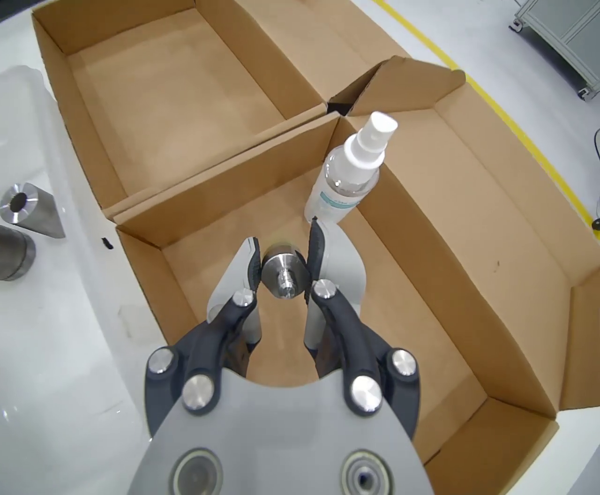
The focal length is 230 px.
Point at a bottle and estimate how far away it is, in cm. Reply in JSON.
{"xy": [348, 174], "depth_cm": 14.3}
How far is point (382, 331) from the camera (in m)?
0.221
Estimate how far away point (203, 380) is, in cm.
5.8
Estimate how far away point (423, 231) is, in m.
0.192
